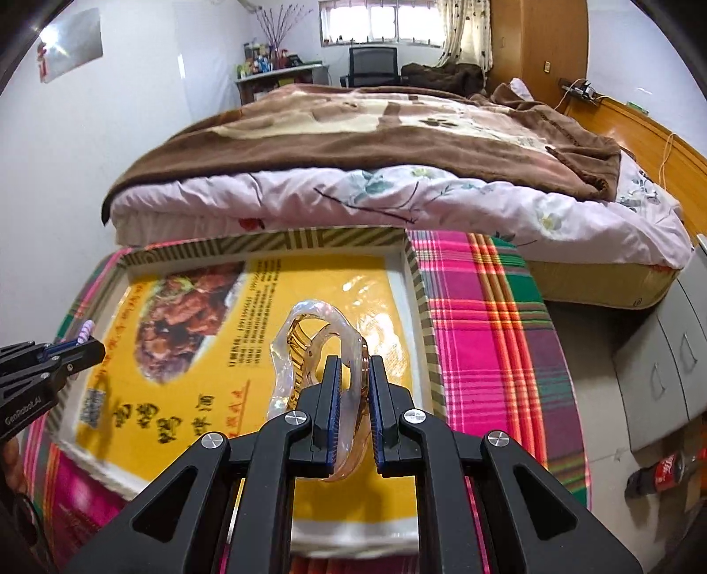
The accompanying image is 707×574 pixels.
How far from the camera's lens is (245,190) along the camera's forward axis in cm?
50.6

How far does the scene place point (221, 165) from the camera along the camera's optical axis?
21.40 inches

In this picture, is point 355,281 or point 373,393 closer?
point 373,393

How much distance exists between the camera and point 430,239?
26.8 centimetres

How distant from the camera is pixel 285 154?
1.832ft

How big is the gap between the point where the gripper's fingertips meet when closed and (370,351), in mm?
61

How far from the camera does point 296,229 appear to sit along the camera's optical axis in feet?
0.76

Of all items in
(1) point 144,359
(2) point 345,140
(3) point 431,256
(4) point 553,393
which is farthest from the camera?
(2) point 345,140

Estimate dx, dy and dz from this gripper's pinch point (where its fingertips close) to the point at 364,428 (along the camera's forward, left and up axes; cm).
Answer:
(-1.8, -0.5, -2.2)

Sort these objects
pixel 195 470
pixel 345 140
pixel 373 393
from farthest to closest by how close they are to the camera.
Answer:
pixel 345 140
pixel 373 393
pixel 195 470

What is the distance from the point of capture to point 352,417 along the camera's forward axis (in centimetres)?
10.4

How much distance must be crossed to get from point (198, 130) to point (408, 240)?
3.071ft

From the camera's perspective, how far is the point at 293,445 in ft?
0.22

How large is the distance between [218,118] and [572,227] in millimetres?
1127

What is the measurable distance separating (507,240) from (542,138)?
0.87m

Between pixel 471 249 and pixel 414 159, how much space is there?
364 millimetres

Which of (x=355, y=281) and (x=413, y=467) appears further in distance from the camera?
(x=355, y=281)

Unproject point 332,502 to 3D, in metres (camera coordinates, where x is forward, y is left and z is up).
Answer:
(0.123, 0.011, -0.118)

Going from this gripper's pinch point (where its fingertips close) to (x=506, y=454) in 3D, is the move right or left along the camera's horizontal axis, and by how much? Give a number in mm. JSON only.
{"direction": "right", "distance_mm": 39}

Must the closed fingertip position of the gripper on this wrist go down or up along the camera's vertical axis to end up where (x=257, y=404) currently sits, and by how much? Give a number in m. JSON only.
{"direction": "down", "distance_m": 0.035}

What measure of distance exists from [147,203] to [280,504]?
742mm

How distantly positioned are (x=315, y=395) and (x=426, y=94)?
1.84 m

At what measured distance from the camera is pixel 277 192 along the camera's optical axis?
1.605 ft

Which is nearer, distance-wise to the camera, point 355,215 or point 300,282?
point 300,282

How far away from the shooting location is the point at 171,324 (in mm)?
208

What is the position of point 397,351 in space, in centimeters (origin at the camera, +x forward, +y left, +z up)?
(18.7, -3.2, -3.9)

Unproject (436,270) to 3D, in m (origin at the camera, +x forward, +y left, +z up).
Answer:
(0.240, -0.078, 0.024)
